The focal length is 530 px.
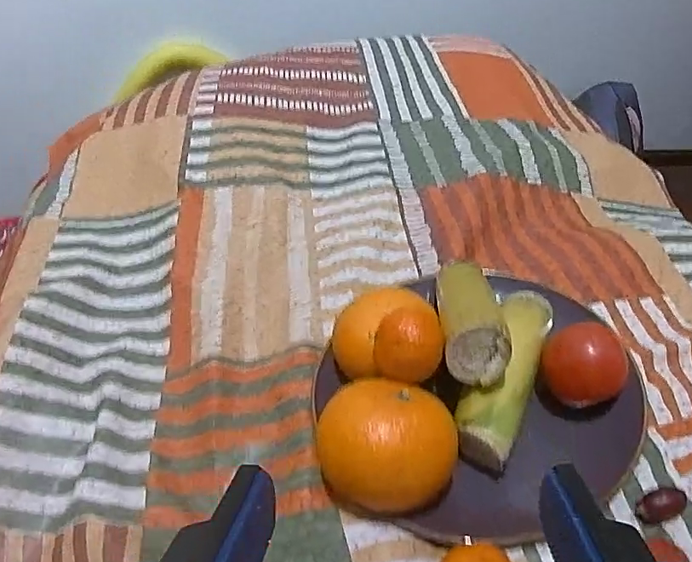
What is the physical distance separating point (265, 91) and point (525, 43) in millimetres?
1138

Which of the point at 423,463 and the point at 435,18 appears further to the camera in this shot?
the point at 435,18

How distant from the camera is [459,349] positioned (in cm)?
24.8

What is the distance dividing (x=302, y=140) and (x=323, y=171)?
50 millimetres

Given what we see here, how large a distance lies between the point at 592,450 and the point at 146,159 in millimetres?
452

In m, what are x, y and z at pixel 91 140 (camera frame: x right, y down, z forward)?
(-0.270, -0.152, 0.495)

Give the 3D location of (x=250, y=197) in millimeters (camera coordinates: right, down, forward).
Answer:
(-84, -73, 454)

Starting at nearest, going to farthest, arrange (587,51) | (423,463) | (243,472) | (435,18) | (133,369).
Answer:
(243,472) → (423,463) → (133,369) → (435,18) → (587,51)

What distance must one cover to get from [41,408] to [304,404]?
171mm

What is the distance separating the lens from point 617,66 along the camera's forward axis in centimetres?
149.3

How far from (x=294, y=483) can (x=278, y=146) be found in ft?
1.14

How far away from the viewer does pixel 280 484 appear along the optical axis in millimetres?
260

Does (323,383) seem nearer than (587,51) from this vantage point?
Yes

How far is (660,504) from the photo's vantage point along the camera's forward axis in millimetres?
212

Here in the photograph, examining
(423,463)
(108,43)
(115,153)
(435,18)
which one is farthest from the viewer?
(435,18)

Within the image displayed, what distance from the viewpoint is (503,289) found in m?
0.34

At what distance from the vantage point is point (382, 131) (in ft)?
1.77

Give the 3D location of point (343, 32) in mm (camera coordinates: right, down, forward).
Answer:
(-22, -649, 1265)

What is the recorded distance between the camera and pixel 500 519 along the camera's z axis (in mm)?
229

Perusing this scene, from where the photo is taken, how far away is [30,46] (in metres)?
1.04

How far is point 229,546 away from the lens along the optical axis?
8.5 cm

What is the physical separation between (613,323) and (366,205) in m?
0.23

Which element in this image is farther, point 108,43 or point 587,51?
point 587,51
